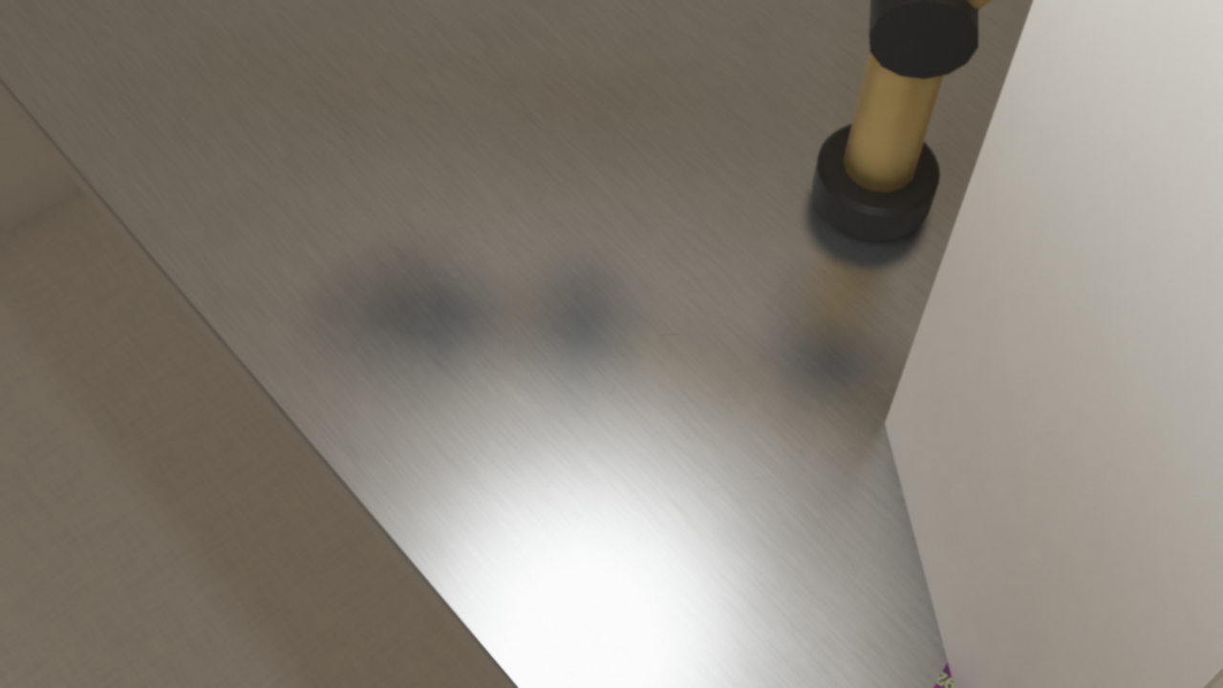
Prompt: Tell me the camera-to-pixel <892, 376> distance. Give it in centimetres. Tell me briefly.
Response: It's about 104.0 cm away.

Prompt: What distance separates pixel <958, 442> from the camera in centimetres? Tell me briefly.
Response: It's about 87.1 cm away.

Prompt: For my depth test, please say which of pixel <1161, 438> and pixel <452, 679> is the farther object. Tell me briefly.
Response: Pixel <452, 679> is more distant.

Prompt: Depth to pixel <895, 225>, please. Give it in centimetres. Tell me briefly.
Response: Roughly 108.6 cm.

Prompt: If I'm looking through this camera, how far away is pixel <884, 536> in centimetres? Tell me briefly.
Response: Roughly 97.6 cm from the viewpoint.

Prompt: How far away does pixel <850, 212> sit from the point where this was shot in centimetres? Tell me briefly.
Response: Pixel <850, 212> sits about 108.1 cm away.

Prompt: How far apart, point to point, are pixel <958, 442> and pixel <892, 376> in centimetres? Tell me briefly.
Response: Approximately 17.2 cm.

